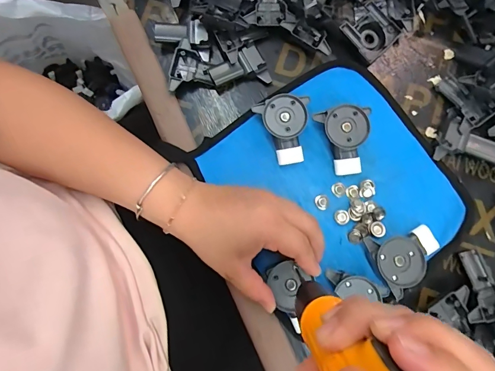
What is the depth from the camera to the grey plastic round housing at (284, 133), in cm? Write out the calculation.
Edges: (280, 93), (280, 166)
True span parallel to the image plane ≈ 7.2 cm
Span in pixels = 166 - 93 = 73 px
Focal length ≈ 340 px
Depth = focal length * true span / span in pixels = 340 * 7.2 / 73 = 33.5 cm
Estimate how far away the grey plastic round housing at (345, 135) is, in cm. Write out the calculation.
Edges: (342, 104), (342, 176)
True span parallel to the image plane ≈ 7.0 cm
Span in pixels = 176 - 104 = 72 px
Depth = focal length * true span / span in pixels = 340 * 7.0 / 72 = 33.1 cm
